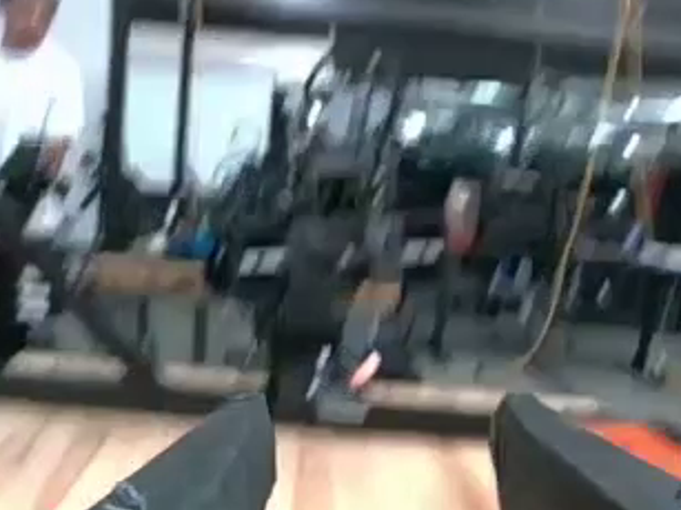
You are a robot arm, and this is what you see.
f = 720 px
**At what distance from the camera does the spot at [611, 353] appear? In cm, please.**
455

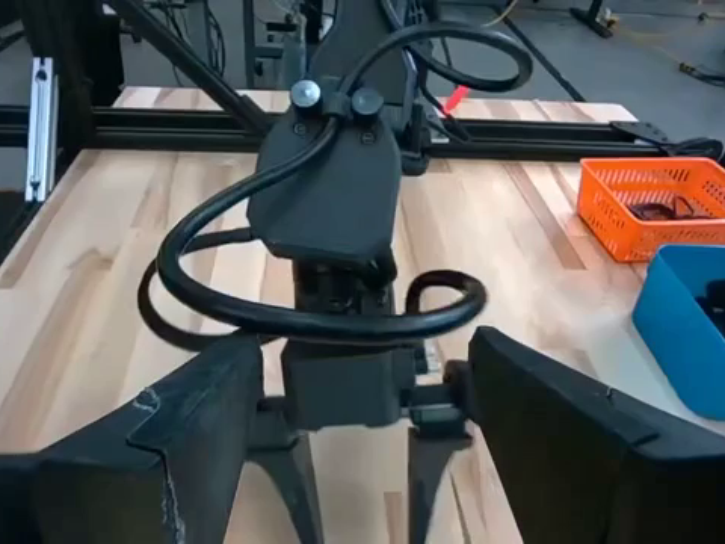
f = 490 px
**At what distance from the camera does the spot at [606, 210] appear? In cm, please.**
49

